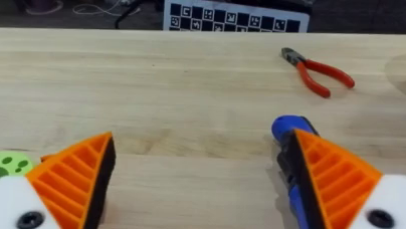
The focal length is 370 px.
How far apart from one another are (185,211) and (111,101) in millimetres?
208

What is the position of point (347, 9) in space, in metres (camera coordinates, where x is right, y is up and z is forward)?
(1.130, 0.825, 2.918)

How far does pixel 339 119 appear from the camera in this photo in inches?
17.80

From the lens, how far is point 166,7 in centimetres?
167.7

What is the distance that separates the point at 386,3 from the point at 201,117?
3.073 m

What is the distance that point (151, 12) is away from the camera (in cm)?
311.3

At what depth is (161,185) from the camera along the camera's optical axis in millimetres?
371

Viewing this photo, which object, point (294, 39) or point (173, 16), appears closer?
point (294, 39)

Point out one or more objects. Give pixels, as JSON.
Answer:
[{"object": "blue screwdriver", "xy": [294, 187]}]

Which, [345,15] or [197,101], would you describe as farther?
[345,15]

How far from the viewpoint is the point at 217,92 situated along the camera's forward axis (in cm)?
50.0

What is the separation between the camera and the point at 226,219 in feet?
1.111

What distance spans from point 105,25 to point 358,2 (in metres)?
2.058

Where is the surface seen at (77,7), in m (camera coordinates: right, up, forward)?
(-1.083, 0.927, 3.171)

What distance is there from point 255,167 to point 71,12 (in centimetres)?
308.4

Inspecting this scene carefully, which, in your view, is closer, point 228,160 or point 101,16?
point 228,160

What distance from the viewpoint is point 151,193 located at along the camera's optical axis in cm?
36.3

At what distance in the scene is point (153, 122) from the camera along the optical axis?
1.484ft
